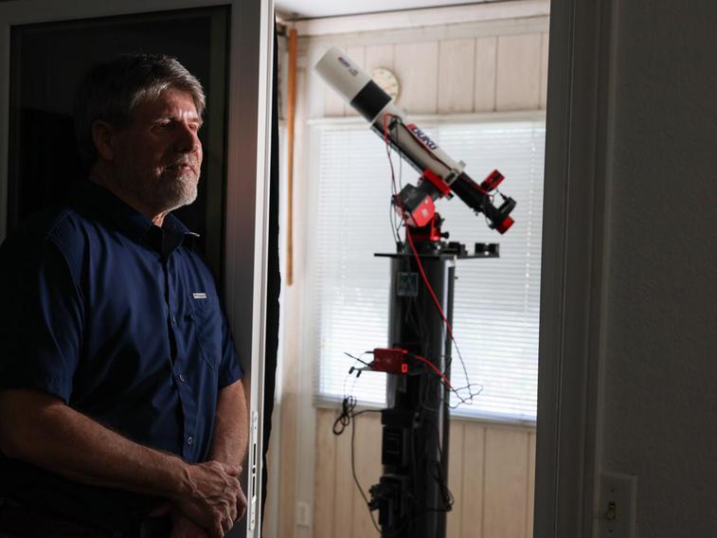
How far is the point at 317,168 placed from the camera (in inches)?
141

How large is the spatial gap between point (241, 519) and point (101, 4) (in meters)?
1.15

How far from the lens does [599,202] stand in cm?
122

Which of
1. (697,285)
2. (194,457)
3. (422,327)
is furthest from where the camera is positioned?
(422,327)

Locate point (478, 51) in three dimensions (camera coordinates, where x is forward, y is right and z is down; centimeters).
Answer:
(330, 51, -93)

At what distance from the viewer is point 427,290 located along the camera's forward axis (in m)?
2.46

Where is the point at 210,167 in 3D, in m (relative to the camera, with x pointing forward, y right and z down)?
(1.63, -0.31, -0.22)

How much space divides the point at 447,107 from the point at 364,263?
0.79 meters

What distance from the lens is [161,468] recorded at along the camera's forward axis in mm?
1430

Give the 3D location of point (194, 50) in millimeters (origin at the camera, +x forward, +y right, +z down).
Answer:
(1625, -347, -462)

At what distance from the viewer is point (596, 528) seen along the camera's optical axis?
1.25 metres

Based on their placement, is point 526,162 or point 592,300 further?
point 526,162

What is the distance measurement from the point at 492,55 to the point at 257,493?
7.44 feet

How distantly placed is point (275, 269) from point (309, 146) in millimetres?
1705

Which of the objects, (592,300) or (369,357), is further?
(369,357)

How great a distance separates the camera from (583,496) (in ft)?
4.09

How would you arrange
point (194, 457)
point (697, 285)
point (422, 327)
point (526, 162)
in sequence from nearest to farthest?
point (697, 285) < point (194, 457) < point (422, 327) < point (526, 162)

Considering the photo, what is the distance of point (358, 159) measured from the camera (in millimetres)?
3508

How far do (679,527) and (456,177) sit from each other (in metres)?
1.56

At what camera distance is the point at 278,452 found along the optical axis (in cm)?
366

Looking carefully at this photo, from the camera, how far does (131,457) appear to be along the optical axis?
1.40 metres

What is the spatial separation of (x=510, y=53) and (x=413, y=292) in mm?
1353
